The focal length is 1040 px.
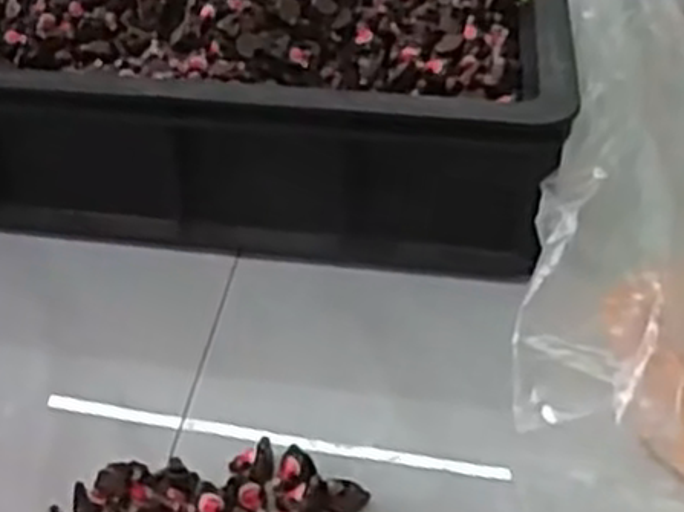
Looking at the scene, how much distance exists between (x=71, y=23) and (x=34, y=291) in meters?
0.221

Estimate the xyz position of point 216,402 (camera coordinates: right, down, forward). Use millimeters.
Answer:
(-71, 80, 583)

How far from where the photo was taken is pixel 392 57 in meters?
0.744

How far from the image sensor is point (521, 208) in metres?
0.620

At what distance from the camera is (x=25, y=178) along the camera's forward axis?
2.157 ft

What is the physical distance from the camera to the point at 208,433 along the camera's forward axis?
565 millimetres

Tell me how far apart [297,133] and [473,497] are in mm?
228

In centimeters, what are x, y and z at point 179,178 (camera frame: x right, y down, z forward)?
(-10.2, -4.9, 64.4)

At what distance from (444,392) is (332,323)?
81mm

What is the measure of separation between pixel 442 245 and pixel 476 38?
18.1 cm

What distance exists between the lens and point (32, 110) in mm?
629

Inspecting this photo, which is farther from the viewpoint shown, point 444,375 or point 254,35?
point 254,35

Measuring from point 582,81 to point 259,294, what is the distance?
22.7 cm

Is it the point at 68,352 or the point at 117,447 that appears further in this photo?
the point at 68,352

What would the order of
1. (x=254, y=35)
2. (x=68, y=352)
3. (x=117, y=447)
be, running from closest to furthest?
(x=117, y=447), (x=68, y=352), (x=254, y=35)

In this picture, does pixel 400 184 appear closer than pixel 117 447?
No

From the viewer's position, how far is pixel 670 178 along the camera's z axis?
60.3 cm

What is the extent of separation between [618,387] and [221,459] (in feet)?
0.651

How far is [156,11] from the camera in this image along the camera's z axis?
0.755m

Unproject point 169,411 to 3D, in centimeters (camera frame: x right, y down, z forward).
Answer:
(-9.6, 8.5, 57.7)

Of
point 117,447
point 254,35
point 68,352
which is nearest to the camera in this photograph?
point 117,447

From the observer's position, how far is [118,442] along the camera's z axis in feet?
1.832

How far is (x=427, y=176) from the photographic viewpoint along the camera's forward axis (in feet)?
2.066
